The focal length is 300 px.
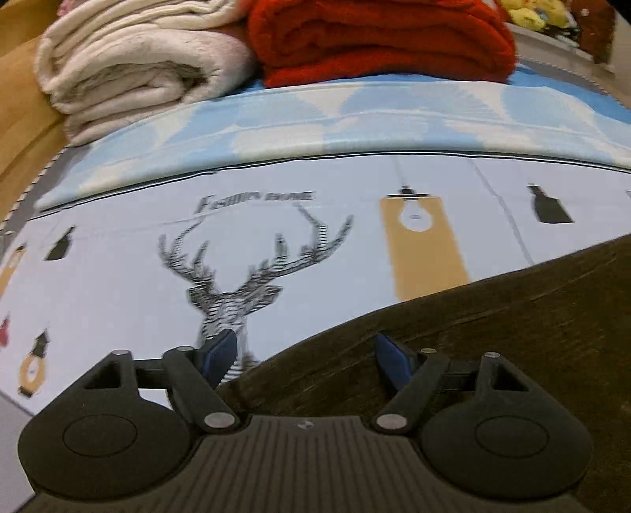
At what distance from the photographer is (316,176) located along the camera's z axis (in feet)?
1.00

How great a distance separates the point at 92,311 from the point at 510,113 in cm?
65.6

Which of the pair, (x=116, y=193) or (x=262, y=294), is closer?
(x=262, y=294)

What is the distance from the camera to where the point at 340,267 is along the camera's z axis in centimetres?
22.7

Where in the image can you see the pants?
(493, 315)

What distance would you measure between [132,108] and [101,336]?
554mm

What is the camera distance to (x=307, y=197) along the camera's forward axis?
284mm

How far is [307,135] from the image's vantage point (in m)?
0.36

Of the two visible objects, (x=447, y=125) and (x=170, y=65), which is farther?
(x=170, y=65)

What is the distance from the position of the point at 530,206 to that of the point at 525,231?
4.5 cm

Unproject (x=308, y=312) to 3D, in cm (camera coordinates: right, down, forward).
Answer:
(0.0, 3.4, 20.7)

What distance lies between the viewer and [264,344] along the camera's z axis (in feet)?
0.64

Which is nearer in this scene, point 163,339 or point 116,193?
point 163,339

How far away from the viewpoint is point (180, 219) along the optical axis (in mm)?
293

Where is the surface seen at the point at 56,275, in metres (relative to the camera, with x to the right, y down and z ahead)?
(-0.322, 0.014, 0.273)

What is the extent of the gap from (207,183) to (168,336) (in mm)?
196

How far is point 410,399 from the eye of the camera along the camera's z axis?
0.07 metres

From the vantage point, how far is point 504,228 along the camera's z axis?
23.0 cm
